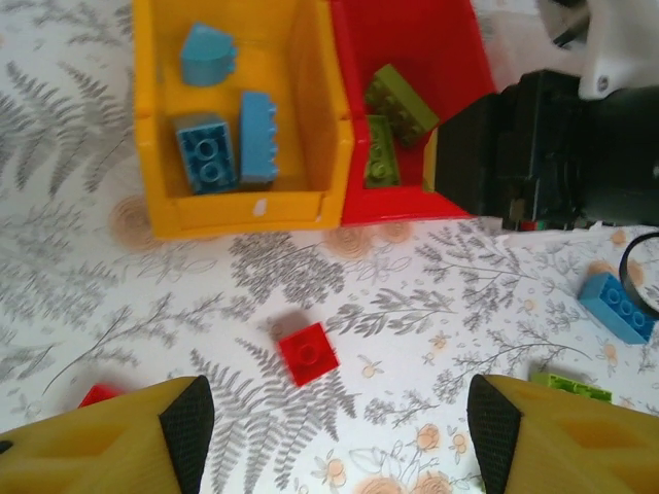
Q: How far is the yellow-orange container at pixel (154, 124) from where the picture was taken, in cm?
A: 21.3 cm.
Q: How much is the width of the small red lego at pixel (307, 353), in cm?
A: 3.2 cm.
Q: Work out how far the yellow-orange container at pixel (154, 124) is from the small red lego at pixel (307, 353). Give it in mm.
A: 163 mm.
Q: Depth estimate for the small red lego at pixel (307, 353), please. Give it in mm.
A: 259 mm.
